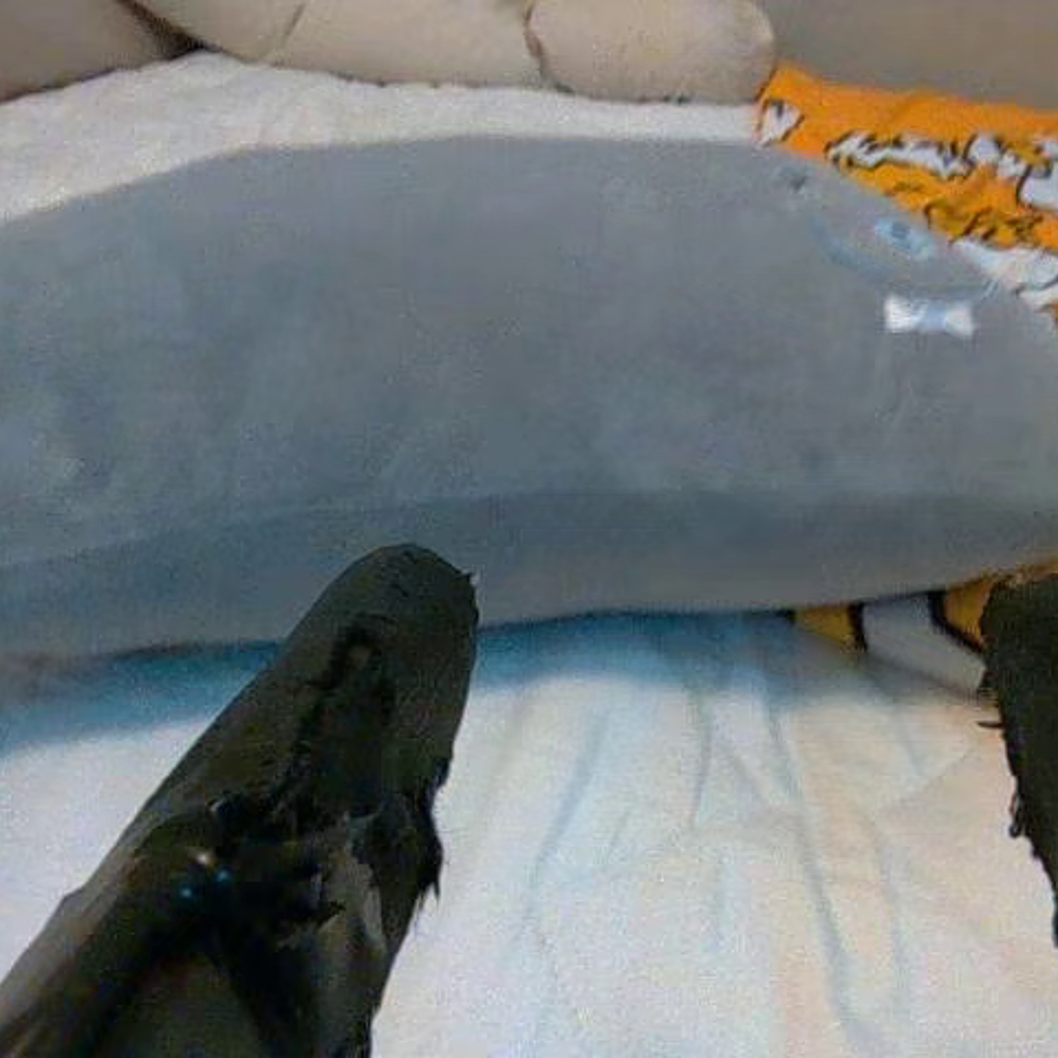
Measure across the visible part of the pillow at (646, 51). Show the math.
Physical size ≈ 26.0 cm
Endpoints: (538, 51), (774, 51)
Apparent size = 774 − 538 = 236 px
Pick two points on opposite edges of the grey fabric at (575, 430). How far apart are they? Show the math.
Physical size ≈ 16.0 cm
Endpoints: (557, 142), (587, 609)
Apparent size = √((587 − 557)² + (609 − 142)²) = 468 px
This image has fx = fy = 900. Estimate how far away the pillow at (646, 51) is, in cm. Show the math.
Distance = focal length × physical size / apparent size = 900 × 26.0 / 236 = 99.2 cm
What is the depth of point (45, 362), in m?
0.237
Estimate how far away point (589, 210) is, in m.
0.270
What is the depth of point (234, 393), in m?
0.237
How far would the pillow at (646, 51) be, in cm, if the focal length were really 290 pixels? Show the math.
Distance = focal length × physical size / apparent size = 290 × 26.0 / 236 = 31.9 cm
